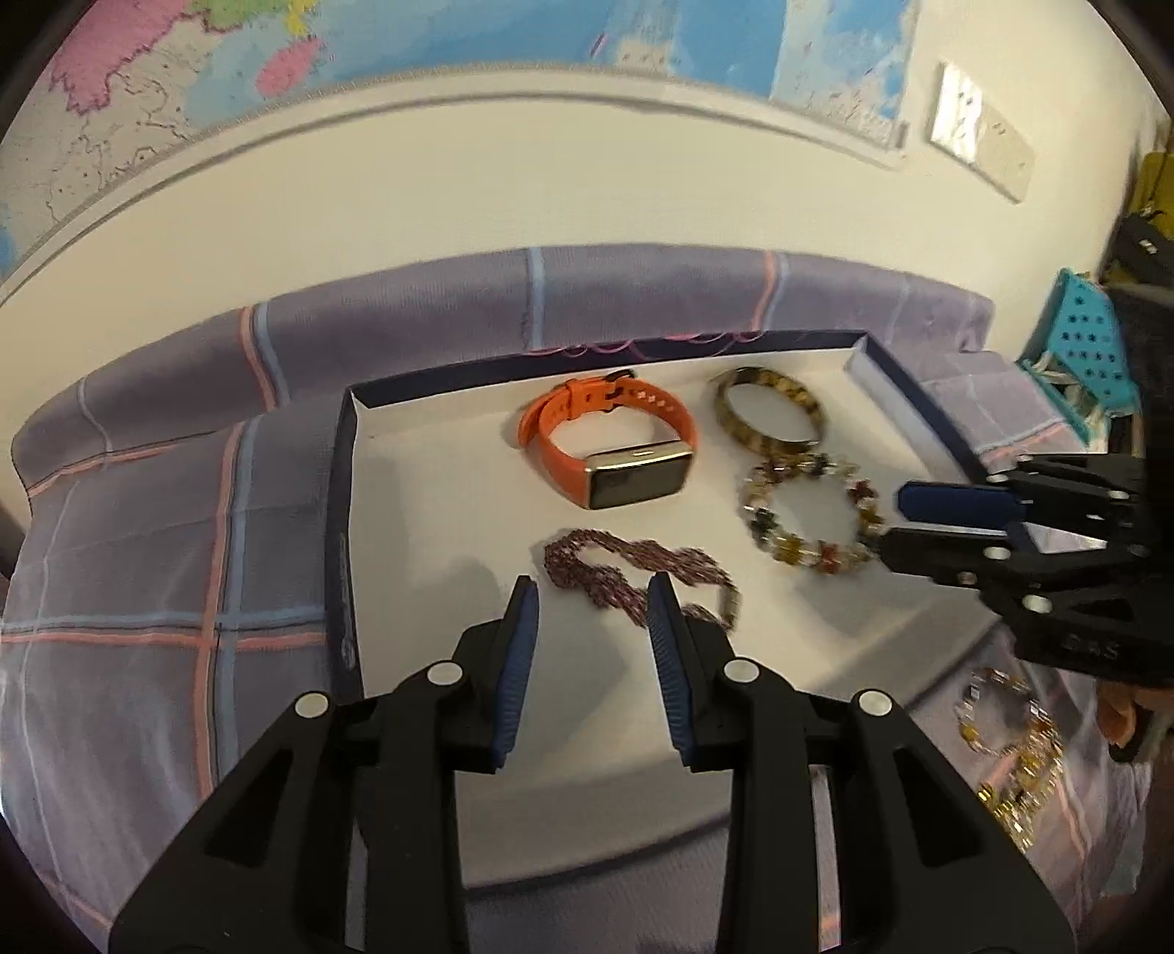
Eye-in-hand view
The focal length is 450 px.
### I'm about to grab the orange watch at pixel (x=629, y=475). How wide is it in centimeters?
About 6.6 cm, judging by the image.

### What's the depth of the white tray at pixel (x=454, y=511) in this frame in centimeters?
I'd estimate 16.8 cm.

